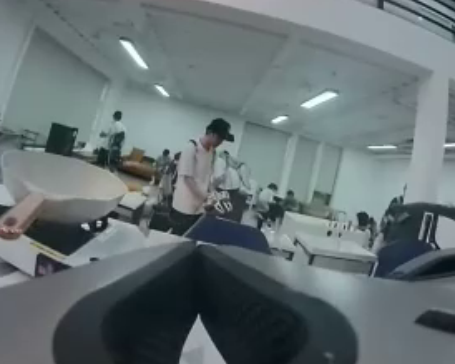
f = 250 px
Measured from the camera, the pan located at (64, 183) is sixty-three centimetres away.
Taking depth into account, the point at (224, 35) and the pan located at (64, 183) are two hundred ninety-seven centimetres apart.
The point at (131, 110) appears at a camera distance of five hundred forty-nine centimetres.
